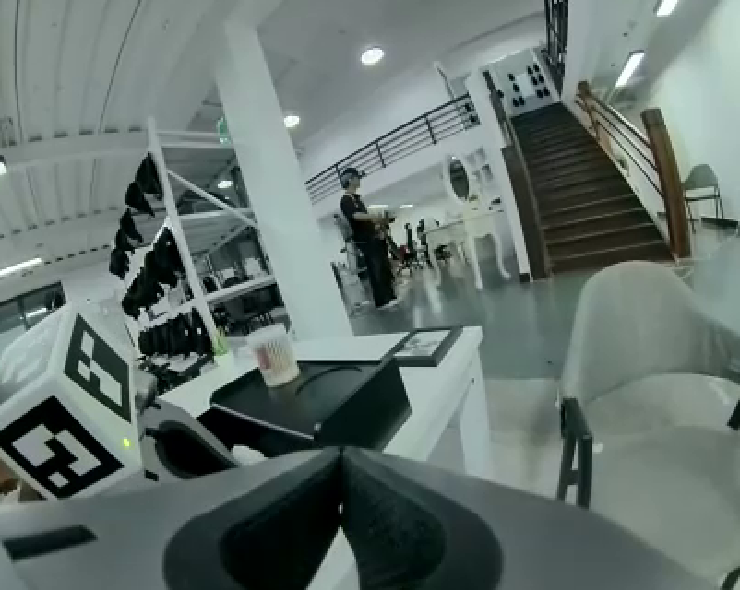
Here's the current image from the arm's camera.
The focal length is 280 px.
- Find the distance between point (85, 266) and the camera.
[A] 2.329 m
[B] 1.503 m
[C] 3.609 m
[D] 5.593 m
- C
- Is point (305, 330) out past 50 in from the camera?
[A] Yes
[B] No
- A
